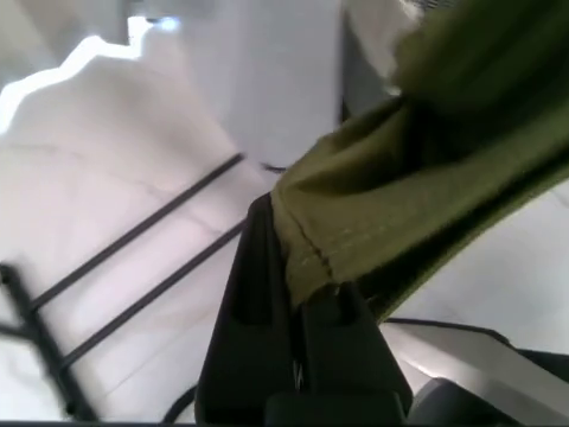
What's the z-distance of the spot at [473, 389] from the camera in inches? Just the number.
=> 18.5
What's the z-distance of the spot at [26, 146] from the camera in inches? Just the number.
=> 36.8
What's the z-distance of the spot at [64, 64] from the camera in inches? Just the number.
=> 41.4
What's the z-distance of the spot at [139, 119] from the camera in inches? Just the number.
=> 38.6
What's the z-distance of the spot at [483, 369] from the camera in inches? Just the number.
=> 18.9
What's the z-distance of the spot at [519, 381] from the camera in inches? Just the number.
=> 18.7
If you stretched a string from the spot at [473, 389] straight to the spot at [483, 369], how long would it be in inches? Just the number.
=> 1.1
Along the viewing direction, how far away is the spot at [123, 390] in inches? Just the number.
=> 27.0
